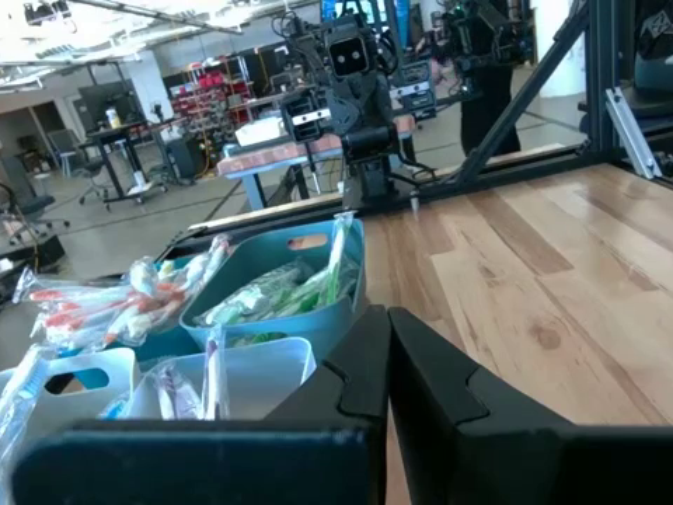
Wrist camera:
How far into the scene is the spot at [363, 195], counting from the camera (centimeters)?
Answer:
approximately 77.9 centimeters
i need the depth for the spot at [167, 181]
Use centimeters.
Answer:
approximately 475.2 centimeters
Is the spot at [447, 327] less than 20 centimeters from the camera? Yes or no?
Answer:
no
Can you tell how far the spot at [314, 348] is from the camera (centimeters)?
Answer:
approximately 36.0 centimeters
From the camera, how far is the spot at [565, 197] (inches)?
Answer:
approximately 24.8 inches
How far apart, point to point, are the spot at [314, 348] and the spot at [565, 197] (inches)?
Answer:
approximately 18.1 inches
